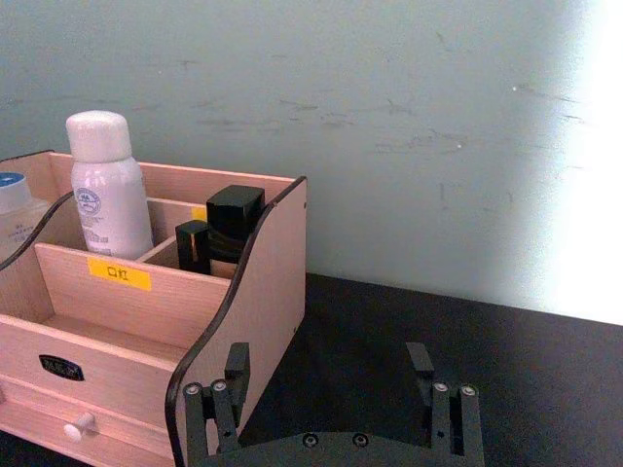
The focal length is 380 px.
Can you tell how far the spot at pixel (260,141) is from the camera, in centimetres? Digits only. 41.1
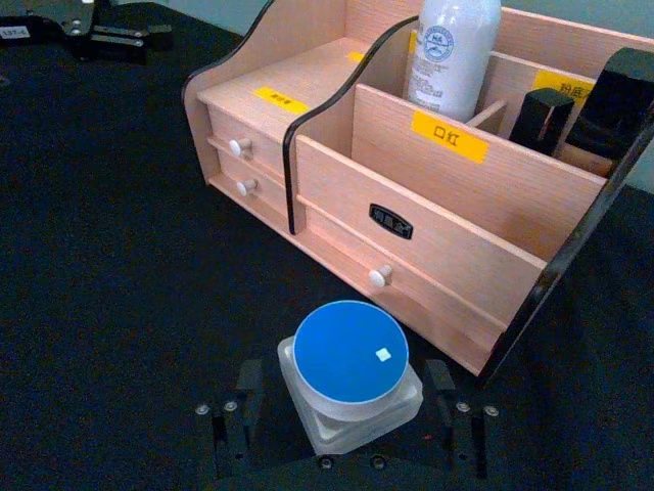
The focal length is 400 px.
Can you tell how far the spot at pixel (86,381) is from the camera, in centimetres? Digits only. 23.6
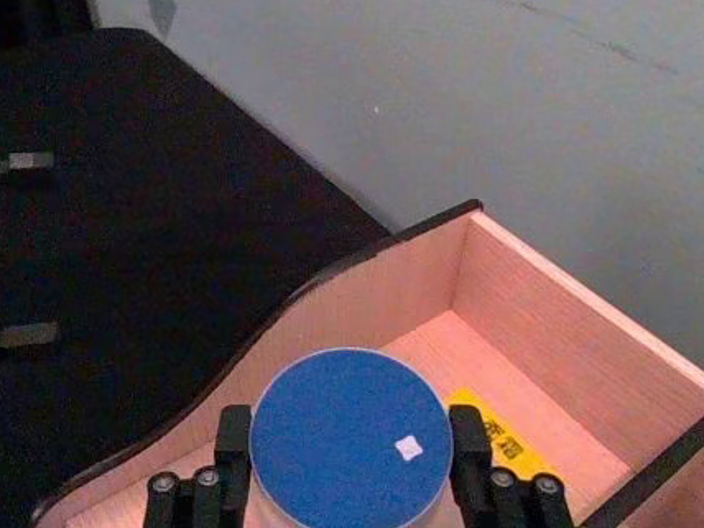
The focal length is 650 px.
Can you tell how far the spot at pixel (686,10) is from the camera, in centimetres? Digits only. 24.7
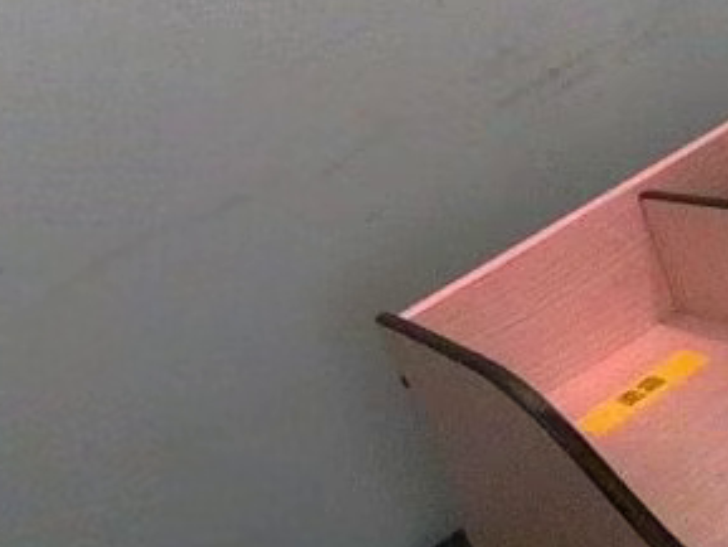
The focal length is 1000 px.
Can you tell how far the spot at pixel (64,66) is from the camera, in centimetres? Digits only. 34.2
